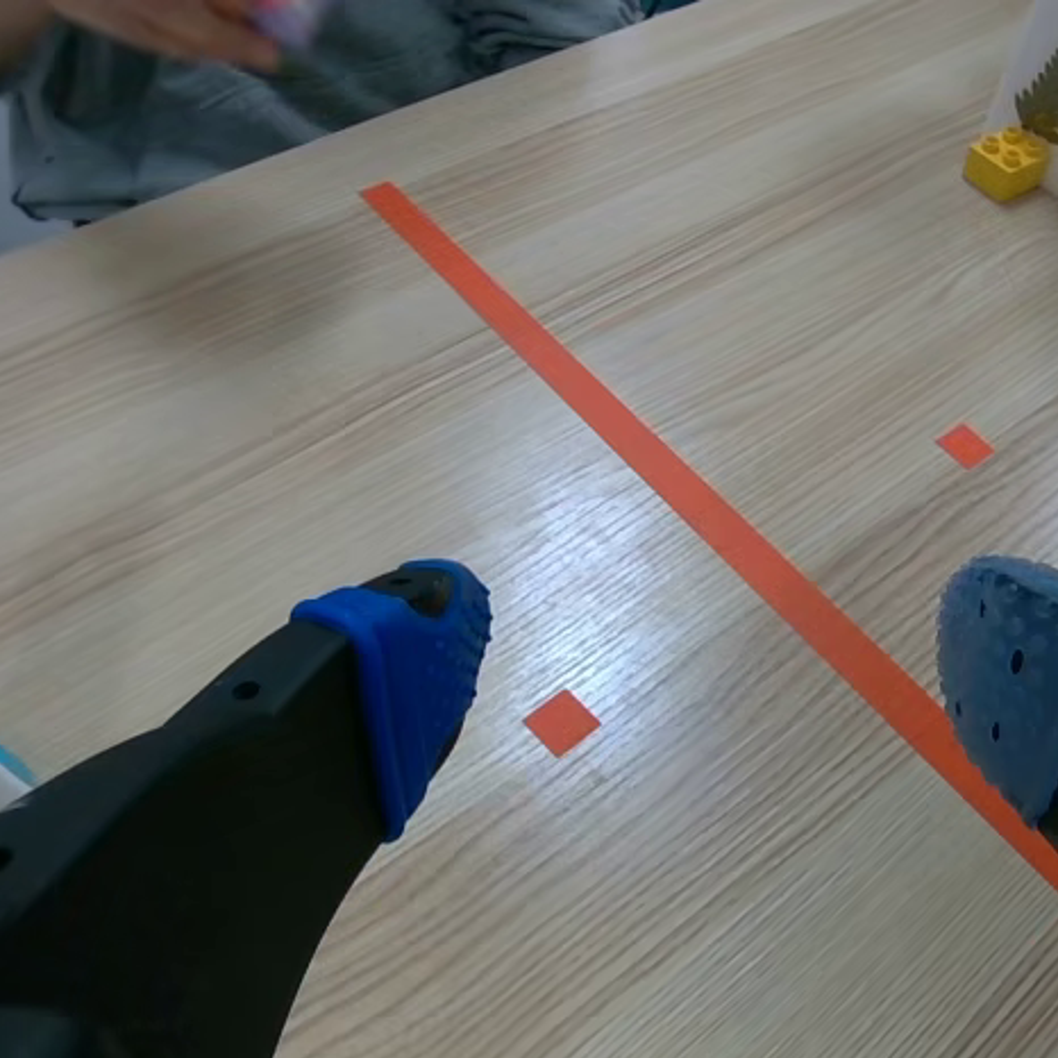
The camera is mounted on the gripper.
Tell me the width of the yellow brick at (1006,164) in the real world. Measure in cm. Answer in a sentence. Measured across, the yellow brick at (1006,164) comes to 4.4 centimetres.
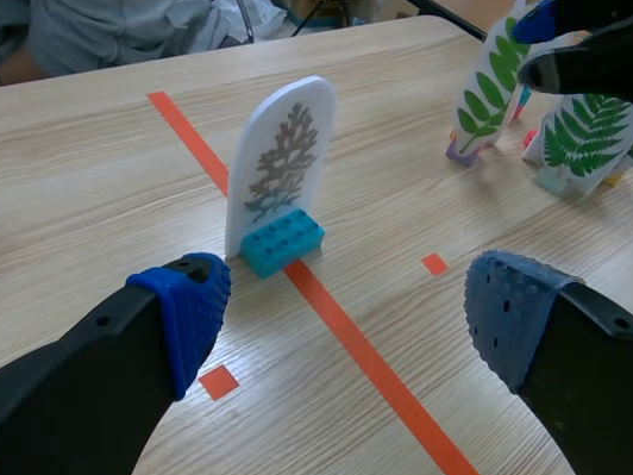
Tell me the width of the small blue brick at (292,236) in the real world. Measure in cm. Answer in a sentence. Measured across, the small blue brick at (292,236) comes to 3.6 centimetres.
